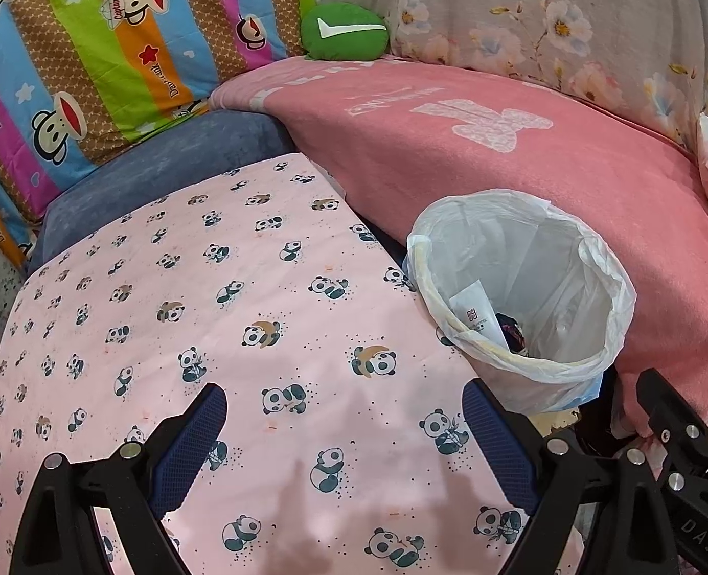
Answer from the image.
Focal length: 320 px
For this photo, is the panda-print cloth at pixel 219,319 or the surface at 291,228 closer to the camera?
the panda-print cloth at pixel 219,319
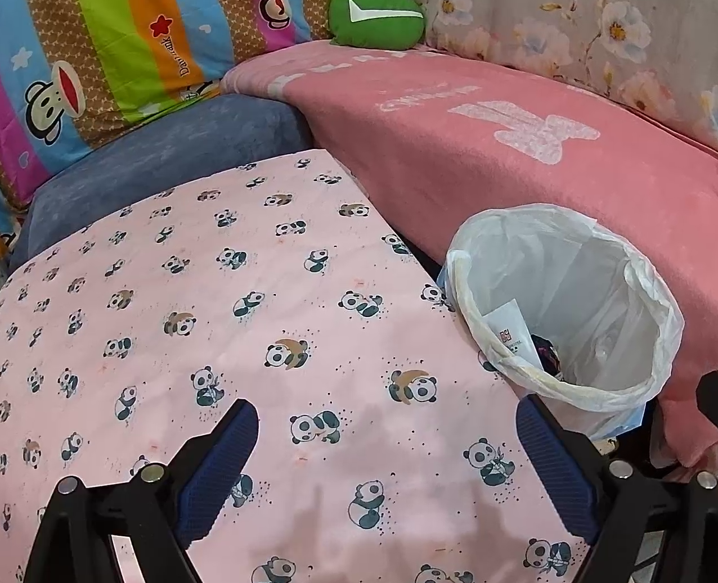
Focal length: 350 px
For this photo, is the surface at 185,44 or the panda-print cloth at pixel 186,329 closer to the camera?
the panda-print cloth at pixel 186,329
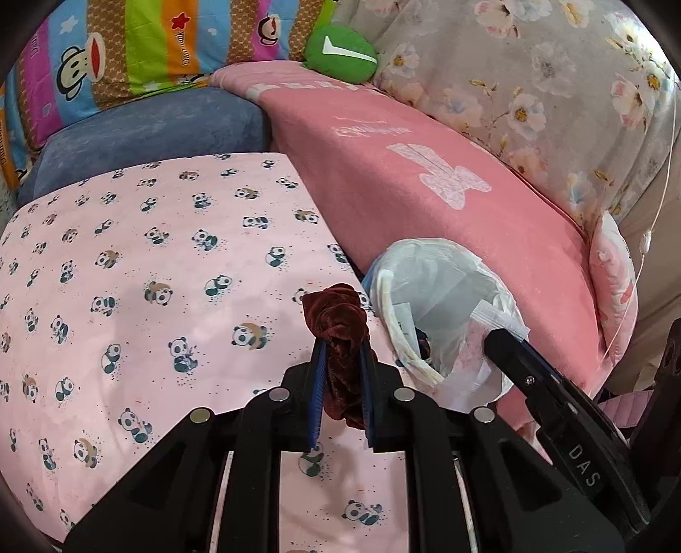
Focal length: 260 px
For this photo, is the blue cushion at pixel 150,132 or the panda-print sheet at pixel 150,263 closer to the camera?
the panda-print sheet
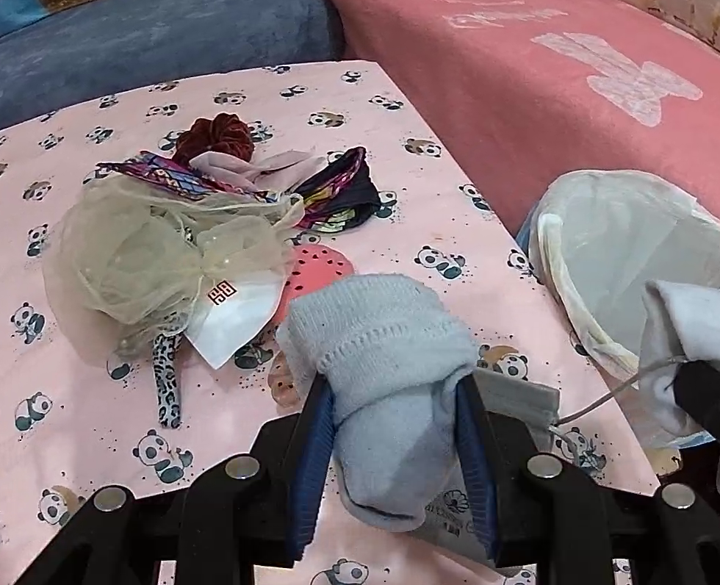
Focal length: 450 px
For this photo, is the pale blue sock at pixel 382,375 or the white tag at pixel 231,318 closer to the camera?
the pale blue sock
